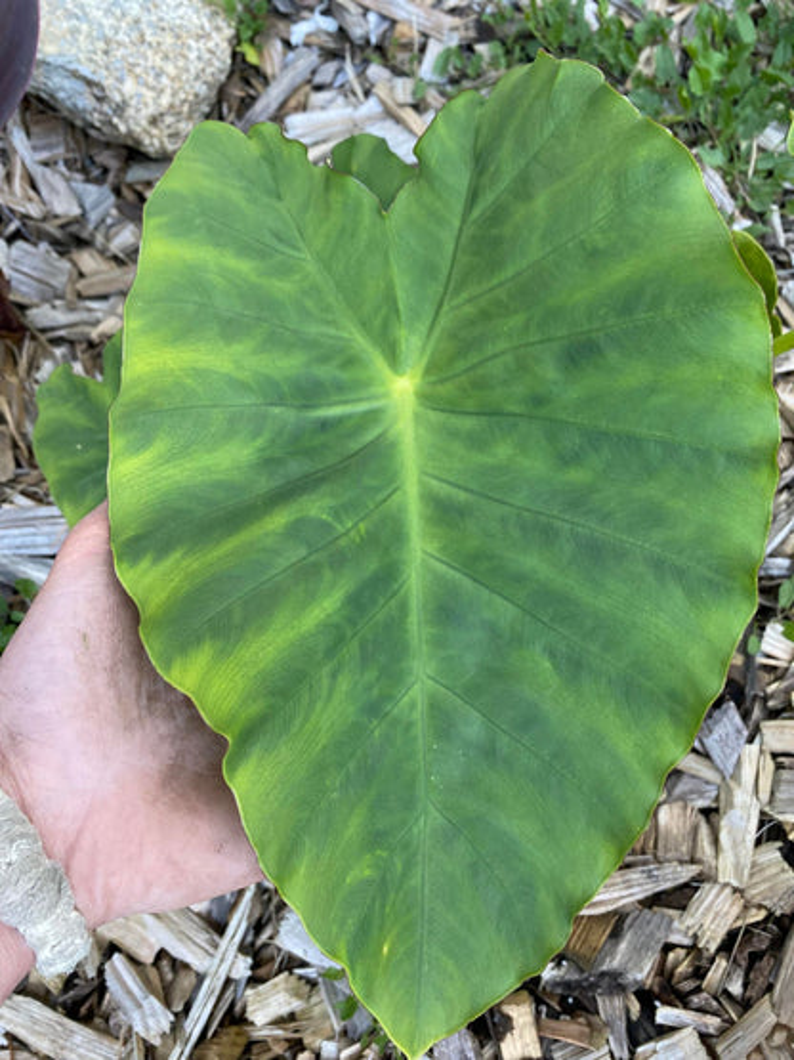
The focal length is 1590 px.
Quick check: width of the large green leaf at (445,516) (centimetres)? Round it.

19

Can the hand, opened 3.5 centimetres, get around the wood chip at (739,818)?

Yes

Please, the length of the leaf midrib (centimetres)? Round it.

20

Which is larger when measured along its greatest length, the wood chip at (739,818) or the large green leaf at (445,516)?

large green leaf

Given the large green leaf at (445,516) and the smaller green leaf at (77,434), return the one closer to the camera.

large green leaf

